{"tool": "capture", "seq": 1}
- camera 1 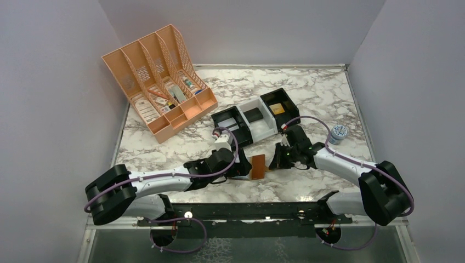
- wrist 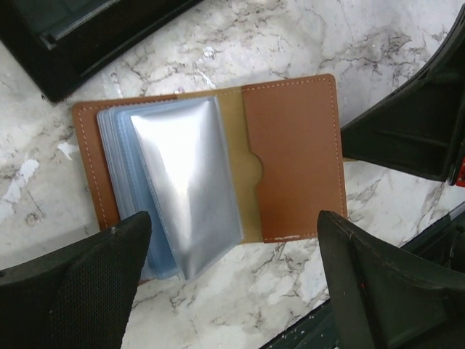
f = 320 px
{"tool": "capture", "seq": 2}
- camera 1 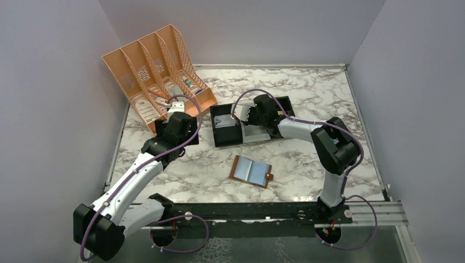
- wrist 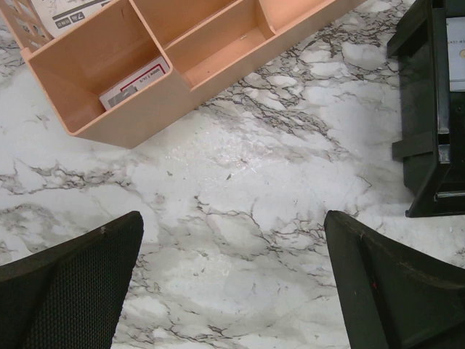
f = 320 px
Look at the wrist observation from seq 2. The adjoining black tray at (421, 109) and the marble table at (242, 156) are 15.0 cm apart.
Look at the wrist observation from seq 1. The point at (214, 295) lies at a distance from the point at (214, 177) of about 8.4 cm.
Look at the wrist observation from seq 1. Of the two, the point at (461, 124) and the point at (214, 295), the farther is the point at (214, 295).
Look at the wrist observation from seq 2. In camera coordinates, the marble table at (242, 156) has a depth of 28.9 cm.
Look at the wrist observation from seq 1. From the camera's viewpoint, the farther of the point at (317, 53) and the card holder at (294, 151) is the point at (317, 53).
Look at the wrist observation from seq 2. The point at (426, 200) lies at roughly 22.3 cm from the camera.
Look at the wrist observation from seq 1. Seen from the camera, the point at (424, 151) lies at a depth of 19.8 cm.
